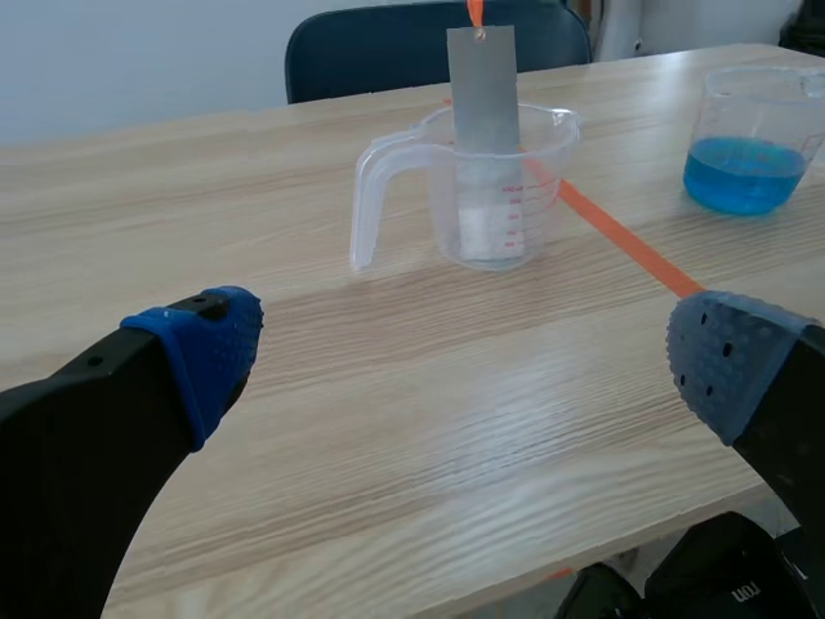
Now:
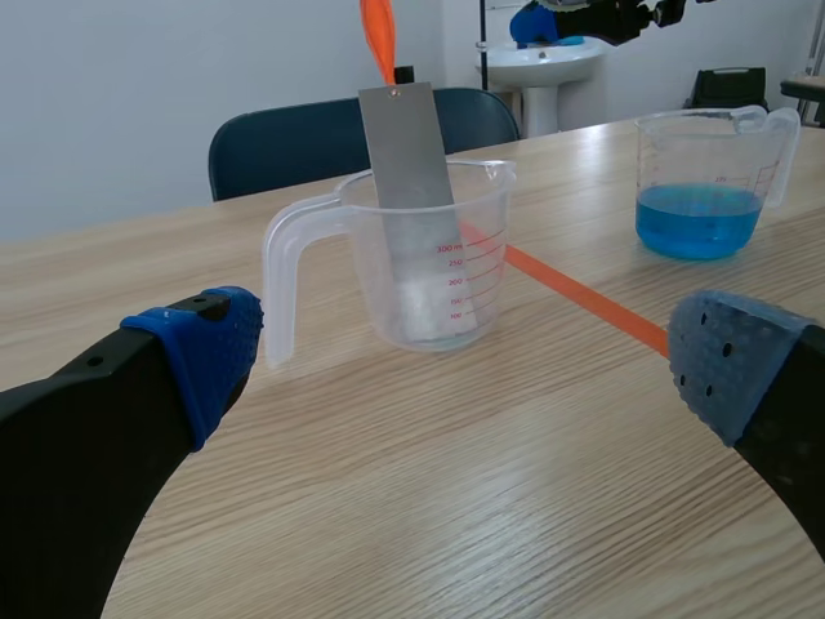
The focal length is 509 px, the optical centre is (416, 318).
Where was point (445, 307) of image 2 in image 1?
[501, 236]
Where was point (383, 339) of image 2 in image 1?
[444, 255]
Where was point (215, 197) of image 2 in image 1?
[291, 99]
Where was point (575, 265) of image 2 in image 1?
[620, 205]
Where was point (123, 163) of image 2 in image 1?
[190, 45]
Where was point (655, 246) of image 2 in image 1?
[697, 196]
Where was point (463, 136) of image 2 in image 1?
[535, 57]
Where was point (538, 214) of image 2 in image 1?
[595, 150]
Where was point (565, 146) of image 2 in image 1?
[635, 75]
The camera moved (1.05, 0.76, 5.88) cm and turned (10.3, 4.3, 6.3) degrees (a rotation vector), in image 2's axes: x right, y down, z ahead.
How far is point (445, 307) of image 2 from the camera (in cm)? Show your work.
Match in image 1: (501, 236)
Lens distortion: small
Corrected for the turn = (501, 236) rotated by (-10.3, -4.3, -6.3) degrees = (457, 322)
Parallax in y = 322 - 307 = 15 px
Pixels from centre = 322 - 318 = 4 px
Depth = (focal length * move down - pixels from centre * move ahead) / parallax = (509 * 0.76 - 4 * 5.88) / 15 = (386.84 - 23.52) / 15 = 363.32 / 15 = 24.2 cm
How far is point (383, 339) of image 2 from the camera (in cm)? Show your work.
Match in image 1: (444, 255)
Lens distortion: small
Corrected for the turn = (444, 255) rotated by (-10.3, -4.3, -6.3) degrees = (404, 346)
Parallax in x = 404 - 383 = 21 px
Pixels from centre = 404 - 416 = -12 px
Depth = (focal length * move right - pixels from centre * move ahead) / parallax = (509 * 1.05 - (-12) * 5.88) / 21 = (534.45 - (-70.56)) / 21 = 605.01 / 21 = 28.8 cm
